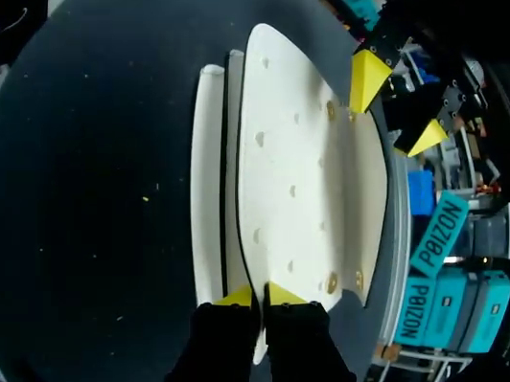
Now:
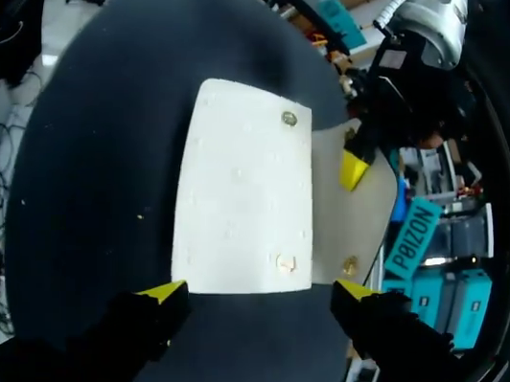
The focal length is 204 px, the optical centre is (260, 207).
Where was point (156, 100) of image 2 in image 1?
[178, 42]
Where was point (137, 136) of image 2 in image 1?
[148, 82]
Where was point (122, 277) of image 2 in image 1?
[118, 294]
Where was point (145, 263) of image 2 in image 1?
[154, 273]
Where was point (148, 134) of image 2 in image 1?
[164, 81]
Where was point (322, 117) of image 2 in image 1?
hidden
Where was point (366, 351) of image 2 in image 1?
on the gripper
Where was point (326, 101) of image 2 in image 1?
hidden
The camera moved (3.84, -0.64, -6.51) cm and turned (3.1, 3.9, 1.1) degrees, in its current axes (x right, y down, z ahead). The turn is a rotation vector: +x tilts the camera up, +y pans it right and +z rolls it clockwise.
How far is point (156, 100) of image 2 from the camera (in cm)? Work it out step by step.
Same point in image 1: (178, 42)
Lens distortion: too large to triangulate
Estimated depth ≈ 18.1 cm
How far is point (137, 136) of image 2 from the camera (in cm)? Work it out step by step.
Same point in image 1: (148, 82)
Lens distortion: too large to triangulate
Estimated depth ≈ 16.7 cm
